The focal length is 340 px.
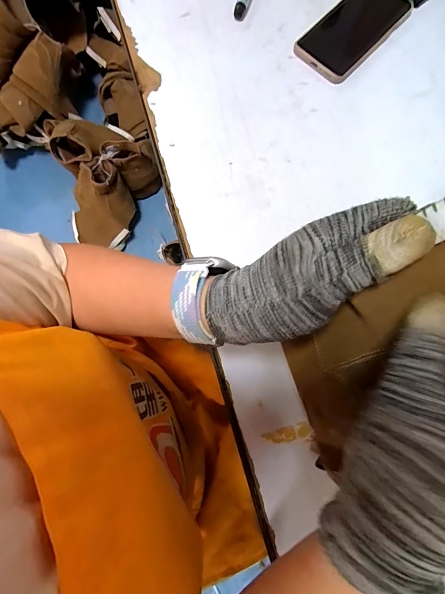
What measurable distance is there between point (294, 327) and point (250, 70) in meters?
0.380

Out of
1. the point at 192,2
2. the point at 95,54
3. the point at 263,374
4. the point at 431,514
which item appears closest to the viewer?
the point at 431,514

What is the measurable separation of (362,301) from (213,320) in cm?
9.3

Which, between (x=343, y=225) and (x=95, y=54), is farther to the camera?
(x=95, y=54)

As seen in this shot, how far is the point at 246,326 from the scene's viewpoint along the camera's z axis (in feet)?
0.691

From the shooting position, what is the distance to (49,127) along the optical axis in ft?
3.588

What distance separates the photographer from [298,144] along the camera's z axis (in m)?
0.406

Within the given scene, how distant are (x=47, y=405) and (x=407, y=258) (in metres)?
0.214

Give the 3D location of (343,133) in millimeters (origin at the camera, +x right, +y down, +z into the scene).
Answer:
(148, -199, 413)

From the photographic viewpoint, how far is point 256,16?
446mm

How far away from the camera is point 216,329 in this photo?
224mm

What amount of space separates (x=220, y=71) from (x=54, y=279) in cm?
34.0

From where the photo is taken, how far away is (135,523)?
0.219m

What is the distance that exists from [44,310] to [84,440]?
0.366ft

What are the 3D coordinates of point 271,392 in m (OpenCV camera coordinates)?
(0.050, 0.099, 0.351)

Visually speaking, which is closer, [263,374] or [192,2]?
[263,374]

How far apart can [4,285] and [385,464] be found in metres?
0.260

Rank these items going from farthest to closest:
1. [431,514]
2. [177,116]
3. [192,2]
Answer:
[192,2]
[177,116]
[431,514]

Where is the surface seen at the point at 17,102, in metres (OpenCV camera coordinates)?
(-0.659, -0.624, 1.052)

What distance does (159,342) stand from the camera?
0.495 m

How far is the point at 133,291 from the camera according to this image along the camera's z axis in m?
0.277

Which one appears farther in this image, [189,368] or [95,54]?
[95,54]

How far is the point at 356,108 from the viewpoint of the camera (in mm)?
424
